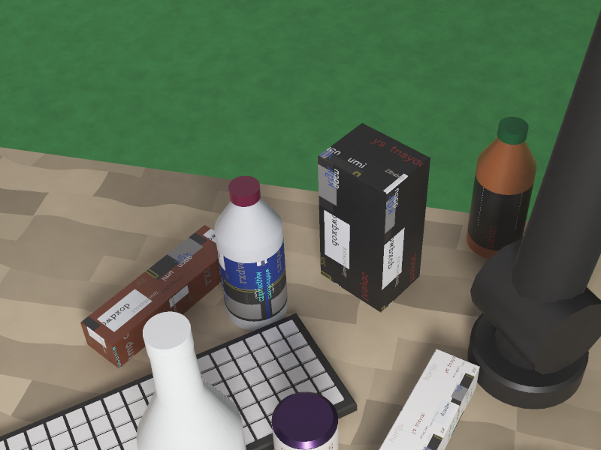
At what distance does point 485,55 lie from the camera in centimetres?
284.1

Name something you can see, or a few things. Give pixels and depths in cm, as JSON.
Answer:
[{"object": "box", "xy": [372, 214], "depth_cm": 84.4}, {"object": "bottle", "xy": [251, 257], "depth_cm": 84.2}]

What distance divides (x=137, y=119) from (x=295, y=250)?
176.3 cm

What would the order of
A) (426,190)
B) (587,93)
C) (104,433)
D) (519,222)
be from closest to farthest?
(587,93)
(104,433)
(426,190)
(519,222)

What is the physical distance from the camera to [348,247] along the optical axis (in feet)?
2.966

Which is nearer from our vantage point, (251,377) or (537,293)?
(537,293)

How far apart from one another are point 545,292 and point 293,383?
0.258 meters

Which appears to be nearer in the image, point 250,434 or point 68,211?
point 250,434

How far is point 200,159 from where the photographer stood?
2.514 meters

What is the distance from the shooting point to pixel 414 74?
2.777 m

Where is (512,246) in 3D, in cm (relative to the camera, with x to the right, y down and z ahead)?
(19.8, 2.0, 81.2)

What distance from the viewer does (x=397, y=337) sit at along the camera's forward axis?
0.908 m

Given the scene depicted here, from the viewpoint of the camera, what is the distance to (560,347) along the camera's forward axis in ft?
2.567

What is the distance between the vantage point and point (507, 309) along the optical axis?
2.590 feet

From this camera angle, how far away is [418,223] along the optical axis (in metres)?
0.898

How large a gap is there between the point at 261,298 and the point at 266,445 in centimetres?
15.3

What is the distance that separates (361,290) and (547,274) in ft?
0.781

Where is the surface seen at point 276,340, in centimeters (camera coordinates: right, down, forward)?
(-2.4, 11.9, 89.2)
